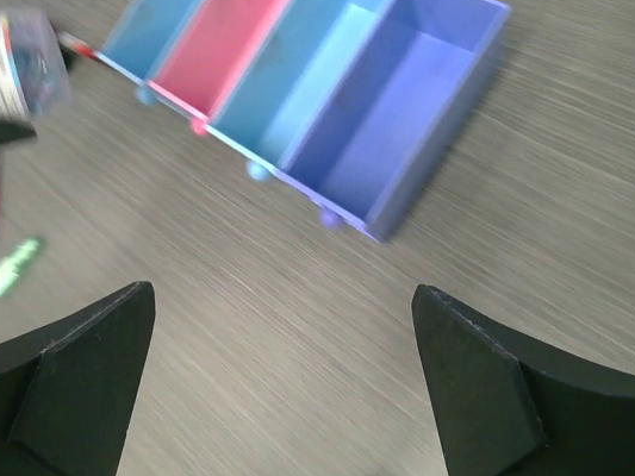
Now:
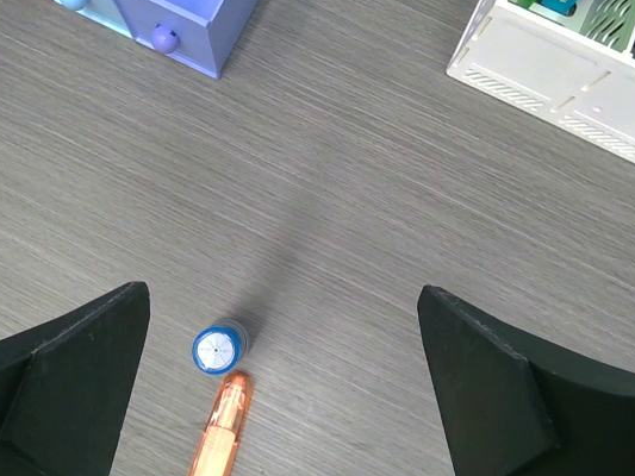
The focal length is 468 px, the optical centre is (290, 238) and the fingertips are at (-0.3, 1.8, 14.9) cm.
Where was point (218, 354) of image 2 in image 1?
out of view
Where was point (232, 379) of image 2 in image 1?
out of view
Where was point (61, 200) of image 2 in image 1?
[234, 340]
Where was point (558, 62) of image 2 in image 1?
out of view
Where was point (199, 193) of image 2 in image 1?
[351, 357]
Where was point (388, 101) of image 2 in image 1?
[575, 290]
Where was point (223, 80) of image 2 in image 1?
[388, 246]
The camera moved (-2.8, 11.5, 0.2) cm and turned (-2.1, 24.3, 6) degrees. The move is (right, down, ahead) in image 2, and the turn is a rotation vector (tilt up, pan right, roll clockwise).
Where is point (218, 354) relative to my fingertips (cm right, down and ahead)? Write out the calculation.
In image 1: out of view, so can't triangulate
Estimated depth ≈ 27.1 cm
Right of the camera = (x - centre x) · depth / focal length = (218 - 290) · 27.1 / 468 = -4.2 cm
Down from the camera = (y - centre y) · depth / focal length = (354 - 238) · 27.1 / 468 = 6.7 cm
From the fingertips = (right, down, depth) - fingertips = (-4.2, 6.7, 27.1) - (-0.3, 1.8, 14.9) = (-3.9, 4.9, 12.2) cm
Between the fingers? no
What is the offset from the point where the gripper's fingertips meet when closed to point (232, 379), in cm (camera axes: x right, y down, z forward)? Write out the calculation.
In image 1: out of view, so can't triangulate
Estimated depth ≈ 32.4 cm
Right of the camera = (x - centre x) · depth / focal length = (232 - 290) · 32.4 / 468 = -4.0 cm
Down from the camera = (y - centre y) · depth / focal length = (379 - 238) · 32.4 / 468 = 9.8 cm
From the fingertips = (right, down, depth) - fingertips = (-4.0, 9.8, 32.4) - (-0.3, 1.8, 14.9) = (-3.7, 8.0, 17.5) cm
Between the fingers? no
